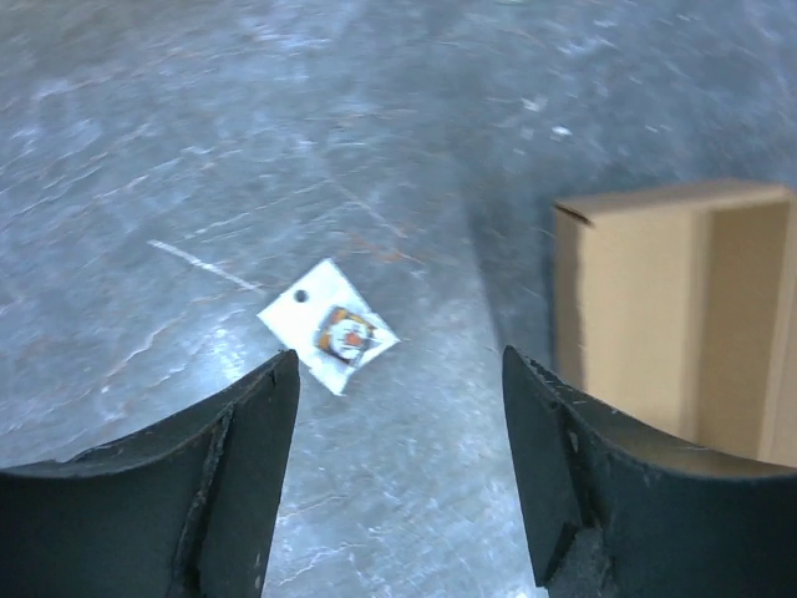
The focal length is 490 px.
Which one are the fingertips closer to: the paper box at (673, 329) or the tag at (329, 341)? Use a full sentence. Between the tag at (329, 341) and the paper box at (673, 329), the end-of-arm tool is nearest to the tag.
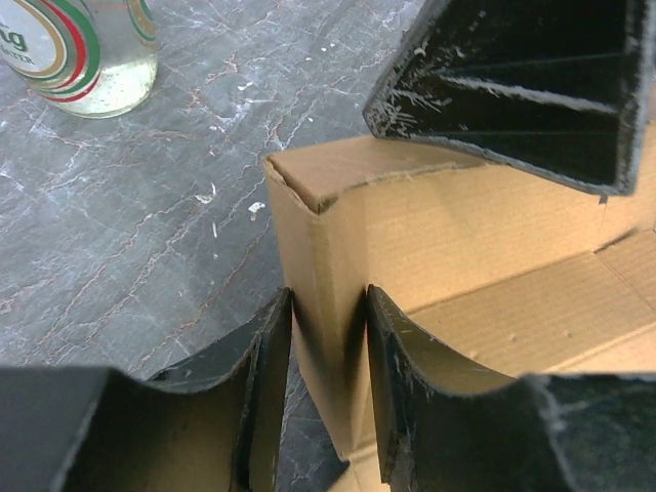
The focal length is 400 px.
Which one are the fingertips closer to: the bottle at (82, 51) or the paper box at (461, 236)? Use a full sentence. Between the paper box at (461, 236) and the bottle at (82, 51), the end-of-arm tool is nearest to the paper box.
